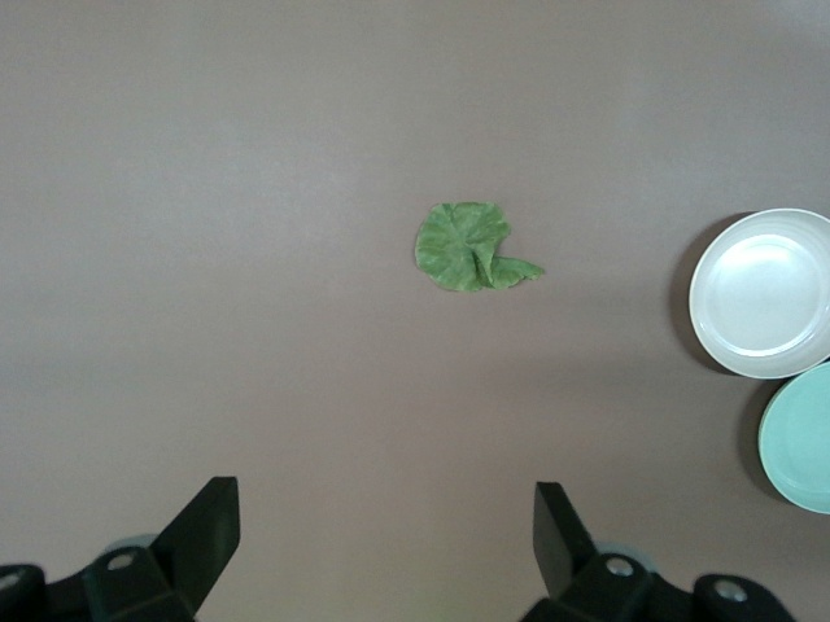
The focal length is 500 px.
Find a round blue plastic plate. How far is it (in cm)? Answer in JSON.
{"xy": [794, 437], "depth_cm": 61.2}
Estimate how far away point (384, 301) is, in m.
0.61
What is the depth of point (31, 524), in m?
0.66
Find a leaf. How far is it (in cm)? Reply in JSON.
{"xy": [462, 233], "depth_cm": 58.6}
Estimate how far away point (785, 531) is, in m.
0.64
